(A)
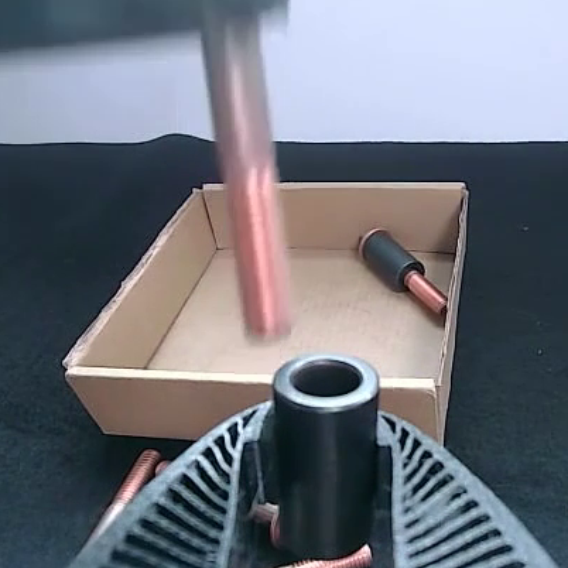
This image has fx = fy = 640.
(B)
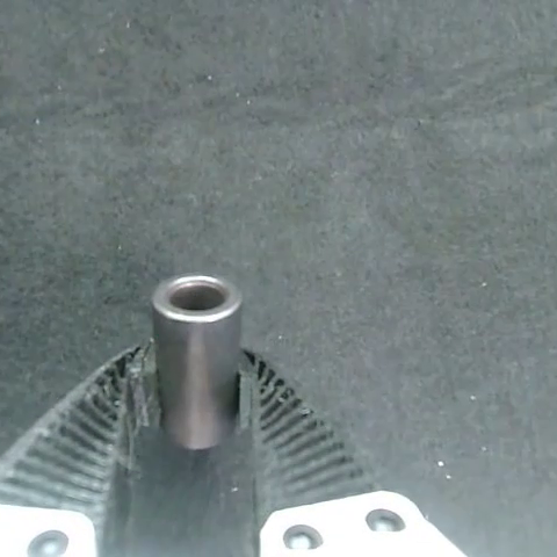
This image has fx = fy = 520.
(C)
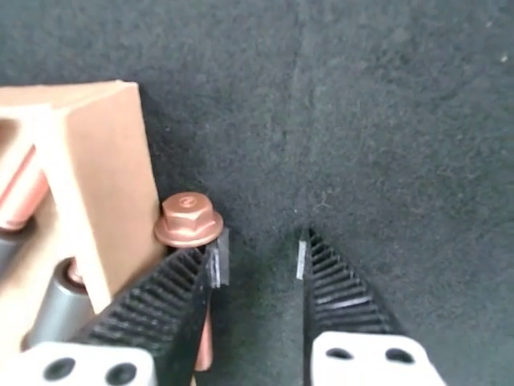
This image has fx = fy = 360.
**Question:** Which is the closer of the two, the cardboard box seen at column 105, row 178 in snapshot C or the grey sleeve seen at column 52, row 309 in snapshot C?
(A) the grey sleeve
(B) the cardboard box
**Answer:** B

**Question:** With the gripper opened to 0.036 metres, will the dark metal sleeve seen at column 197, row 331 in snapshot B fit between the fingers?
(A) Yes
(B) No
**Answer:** A

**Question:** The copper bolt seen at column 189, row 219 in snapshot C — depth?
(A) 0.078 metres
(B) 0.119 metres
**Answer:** B

